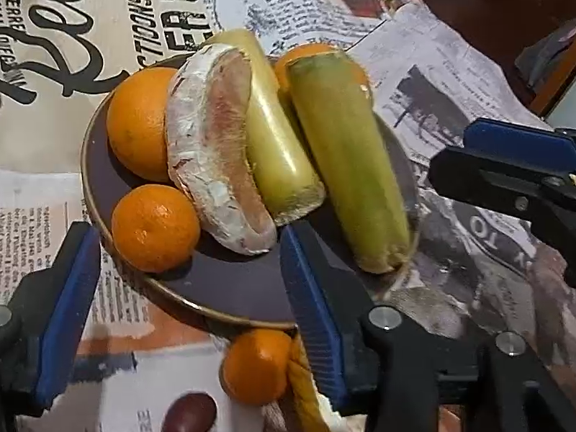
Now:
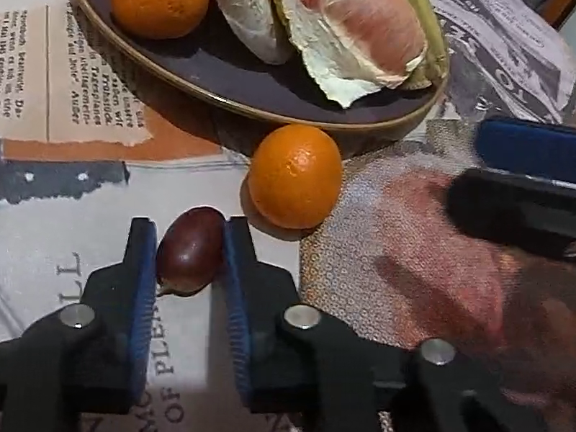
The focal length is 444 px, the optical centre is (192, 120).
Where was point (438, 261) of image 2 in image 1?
hidden
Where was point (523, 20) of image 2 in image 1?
hidden
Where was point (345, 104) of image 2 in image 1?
hidden
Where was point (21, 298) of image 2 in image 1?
out of view
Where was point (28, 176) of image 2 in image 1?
hidden
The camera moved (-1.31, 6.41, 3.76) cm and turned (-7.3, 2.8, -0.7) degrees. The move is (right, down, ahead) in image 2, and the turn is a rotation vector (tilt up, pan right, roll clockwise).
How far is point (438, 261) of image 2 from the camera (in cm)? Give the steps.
In image 1: hidden, so can't triangulate
Depth by eye ≈ 13.6 cm
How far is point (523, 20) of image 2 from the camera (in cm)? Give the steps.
In image 1: hidden, so can't triangulate
Depth by eye ≈ 31.5 cm
